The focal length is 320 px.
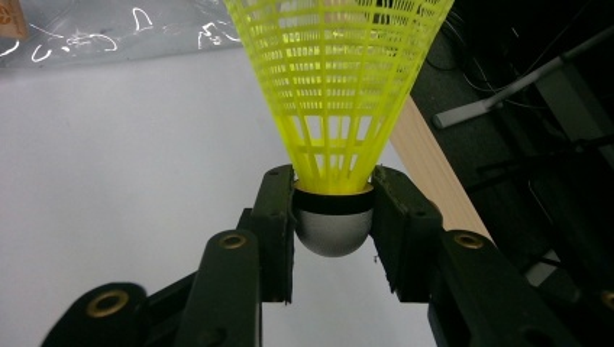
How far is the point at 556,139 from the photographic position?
1651mm

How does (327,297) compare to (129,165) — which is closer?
(129,165)

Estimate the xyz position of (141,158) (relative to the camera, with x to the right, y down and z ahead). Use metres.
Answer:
(-0.140, -0.012, 0.265)

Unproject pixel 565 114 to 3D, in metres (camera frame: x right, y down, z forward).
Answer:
(1.061, -0.239, 1.279)

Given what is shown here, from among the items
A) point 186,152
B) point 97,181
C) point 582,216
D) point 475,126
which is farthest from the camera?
point 475,126

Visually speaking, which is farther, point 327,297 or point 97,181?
point 327,297

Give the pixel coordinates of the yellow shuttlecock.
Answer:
(336, 109)

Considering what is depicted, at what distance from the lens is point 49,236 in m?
0.223

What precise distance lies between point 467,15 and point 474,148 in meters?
0.752

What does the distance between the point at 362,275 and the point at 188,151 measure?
0.201 metres

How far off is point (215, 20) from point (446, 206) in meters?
0.352

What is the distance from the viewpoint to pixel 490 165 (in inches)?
50.85

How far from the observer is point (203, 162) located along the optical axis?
28.4cm

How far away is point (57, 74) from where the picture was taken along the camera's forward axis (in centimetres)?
26.2

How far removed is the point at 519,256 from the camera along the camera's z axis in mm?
1288

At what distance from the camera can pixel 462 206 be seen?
1.358 feet

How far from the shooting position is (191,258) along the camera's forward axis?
25.3 cm

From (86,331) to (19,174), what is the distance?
0.836 feet
